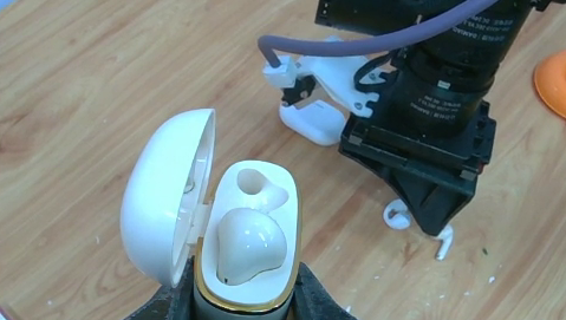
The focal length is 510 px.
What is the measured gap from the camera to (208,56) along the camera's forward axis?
544mm

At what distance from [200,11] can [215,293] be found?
1.705 feet

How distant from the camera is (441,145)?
0.352 metres

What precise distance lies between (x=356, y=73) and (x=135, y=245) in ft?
0.980

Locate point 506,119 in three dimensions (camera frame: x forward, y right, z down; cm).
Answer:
(52.3, 21.9, -3.8)

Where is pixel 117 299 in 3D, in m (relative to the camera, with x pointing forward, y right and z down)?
(0.402, -0.136, 0.114)

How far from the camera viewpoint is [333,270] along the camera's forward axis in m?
0.427

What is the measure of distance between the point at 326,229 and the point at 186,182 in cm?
35.4

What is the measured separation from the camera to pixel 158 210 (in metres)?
0.098

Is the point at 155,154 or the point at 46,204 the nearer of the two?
the point at 155,154

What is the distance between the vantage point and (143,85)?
51.9 centimetres

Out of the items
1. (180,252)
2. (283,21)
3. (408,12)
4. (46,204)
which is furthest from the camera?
(283,21)

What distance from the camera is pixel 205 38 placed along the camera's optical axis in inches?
21.95

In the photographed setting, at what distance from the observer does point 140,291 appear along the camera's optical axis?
407 mm

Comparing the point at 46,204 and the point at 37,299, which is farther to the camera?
the point at 46,204

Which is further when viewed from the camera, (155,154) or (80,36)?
(80,36)

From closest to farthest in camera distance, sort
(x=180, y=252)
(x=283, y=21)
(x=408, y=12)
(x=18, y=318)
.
(x=180, y=252), (x=408, y=12), (x=18, y=318), (x=283, y=21)

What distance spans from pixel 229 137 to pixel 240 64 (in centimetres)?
9.2

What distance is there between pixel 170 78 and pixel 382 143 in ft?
0.831

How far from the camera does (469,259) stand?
1.447 ft

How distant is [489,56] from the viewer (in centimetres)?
31.0

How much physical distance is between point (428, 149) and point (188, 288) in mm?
266

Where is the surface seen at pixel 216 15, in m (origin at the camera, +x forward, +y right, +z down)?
(0.575, -0.074, -0.157)
